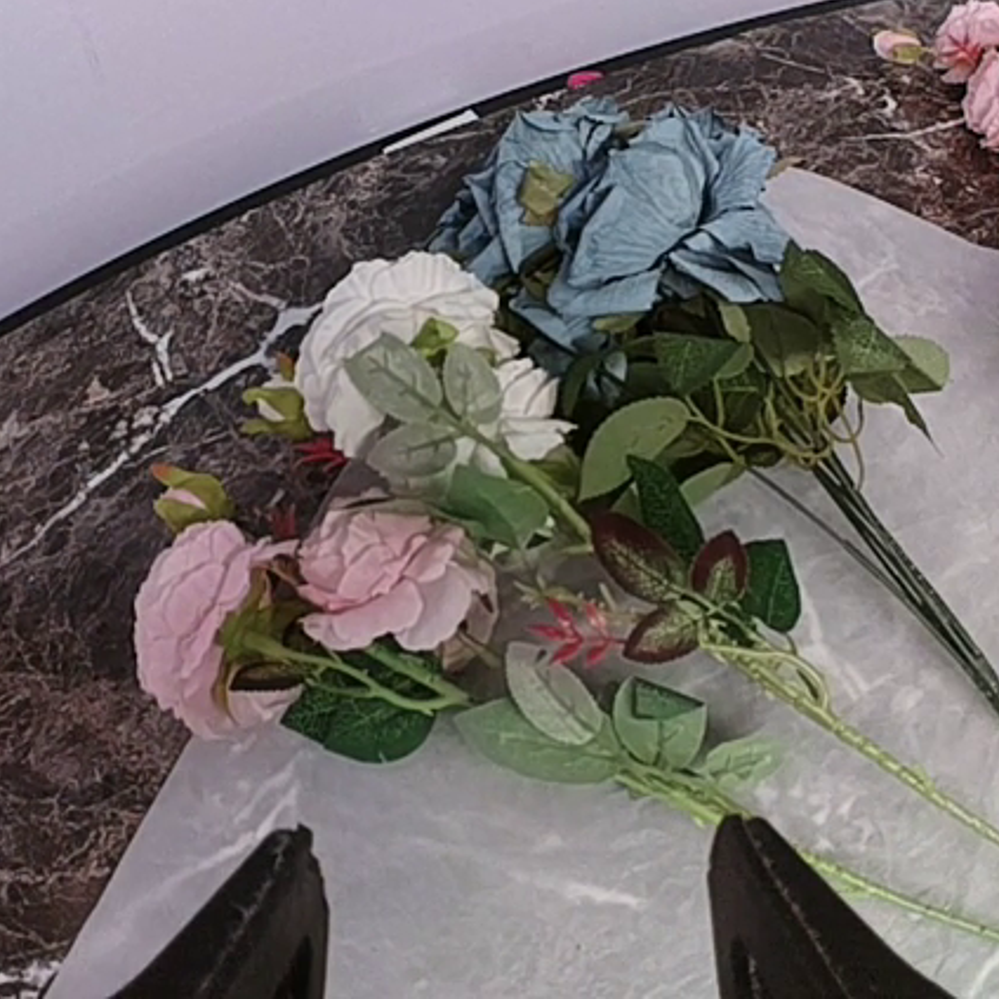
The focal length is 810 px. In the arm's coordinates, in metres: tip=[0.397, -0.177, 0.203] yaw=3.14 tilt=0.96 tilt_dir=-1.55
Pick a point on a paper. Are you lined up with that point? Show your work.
Paper: pixel (486, 882)
Going straight down, the gripper lands at: (536, 869)
Error right in the picture ≈ -0.018 m
Error up in the picture ≈ -0.004 m
Picture right, in the arm's axes = (cos(yaw), sin(yaw)) = (cos(3.14), sin(3.14)) = (-1.000, 0.002)
Picture up, in the arm's axes = (-sin(yaw), cos(yaw)) = (-0.002, -1.000)
Move = error right × picture right + error up × picture up = -0.018 × (-1.000, 0.002) + (-0.004) × (-0.002, -1.000) = (0.018, 0.004) m
Target = tip + move = (0.397, -0.177) + (0.018, 0.004) = (0.415, -0.173) m
Distance to move = √(0.018² + 0.004²) = 0.018 m
Lined up (within 0.02 m)? 0.018 < 0.02, so yes
